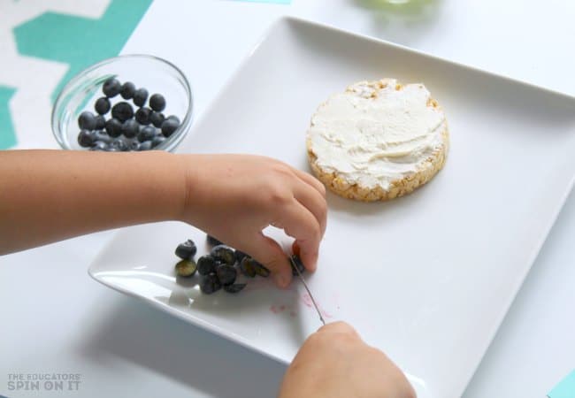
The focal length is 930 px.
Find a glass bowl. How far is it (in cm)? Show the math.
Position in the image: (124, 72)
Edges: (55, 104), (189, 85)
Size in pixels = √((189 − 55)² + (104 − 85)²) = 135 px
Real size ≈ 10.1 cm
Distance from the camera = focal length × real size ÷ size in pixels = 930 × 10.1 ÷ 135 = 69.6 cm
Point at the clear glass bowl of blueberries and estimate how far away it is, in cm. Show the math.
Position in the image: (125, 106)
Edges: (52, 117), (190, 95)
Size in pixels = √((190 − 52)² + (117 − 95)²) = 140 px
Real size ≈ 10.1 cm
Distance from the camera = focal length × real size ÷ size in pixels = 930 × 10.1 ÷ 140 = 67.1 cm
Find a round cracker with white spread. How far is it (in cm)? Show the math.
Position in the image: (377, 141)
Edges: (308, 155), (446, 125)
Size in pixels = √((446 − 308)² + (155 − 125)²) = 141 px
Real size ≈ 9.2 cm
Distance from the camera = focal length × real size ÷ size in pixels = 930 × 9.2 ÷ 141 = 60.7 cm
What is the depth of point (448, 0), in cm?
72.2
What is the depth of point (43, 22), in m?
0.80
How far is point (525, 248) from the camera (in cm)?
54.1
